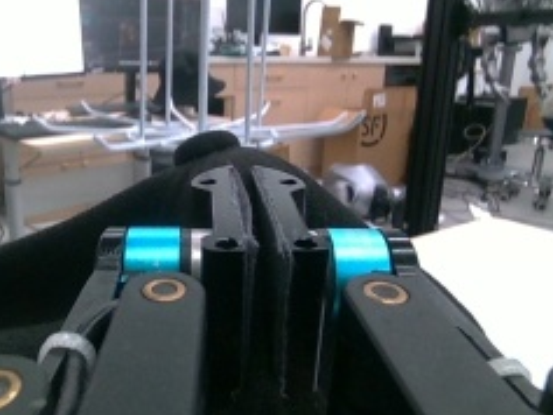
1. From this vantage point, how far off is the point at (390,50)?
4.13 m
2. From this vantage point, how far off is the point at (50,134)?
1.42 m
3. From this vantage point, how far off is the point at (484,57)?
3.72 m
